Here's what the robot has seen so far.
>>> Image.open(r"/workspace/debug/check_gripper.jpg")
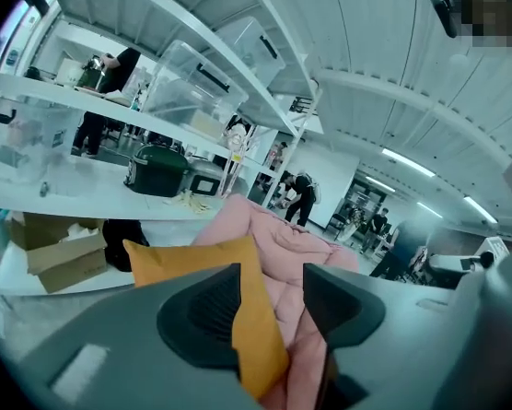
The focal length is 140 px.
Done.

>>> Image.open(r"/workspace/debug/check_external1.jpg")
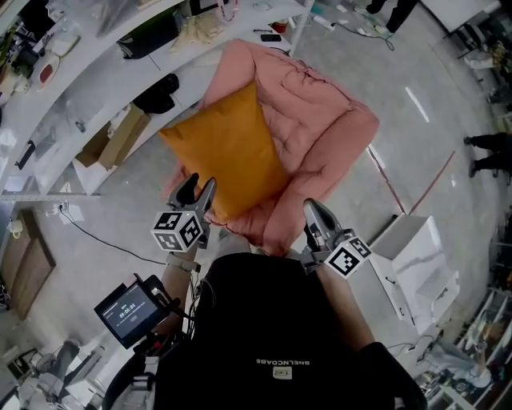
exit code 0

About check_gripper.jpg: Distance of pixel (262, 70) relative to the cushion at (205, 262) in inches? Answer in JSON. {"answer_in": 40.8}
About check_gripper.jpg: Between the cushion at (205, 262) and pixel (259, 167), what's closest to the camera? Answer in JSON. {"answer": "cushion at (205, 262)"}
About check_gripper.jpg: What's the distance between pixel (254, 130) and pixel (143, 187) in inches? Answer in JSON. {"answer_in": 50.1}
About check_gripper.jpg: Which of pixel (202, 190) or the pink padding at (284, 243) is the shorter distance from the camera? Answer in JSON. {"answer": "pink padding at (284, 243)"}
